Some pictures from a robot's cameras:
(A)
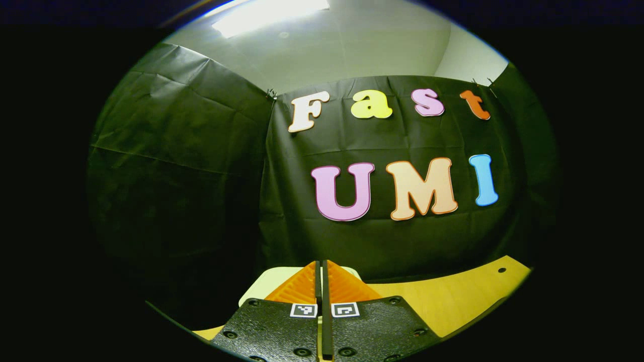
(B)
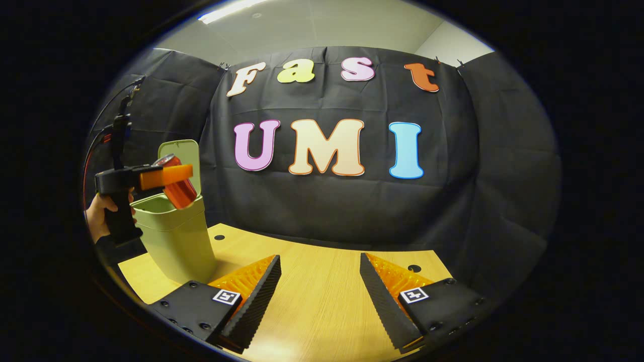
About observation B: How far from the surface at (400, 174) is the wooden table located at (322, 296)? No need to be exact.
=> 64 cm.
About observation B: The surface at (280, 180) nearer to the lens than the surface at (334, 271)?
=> No.
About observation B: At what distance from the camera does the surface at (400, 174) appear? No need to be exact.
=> 69 cm.
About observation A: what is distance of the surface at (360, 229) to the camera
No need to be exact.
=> 69 cm.
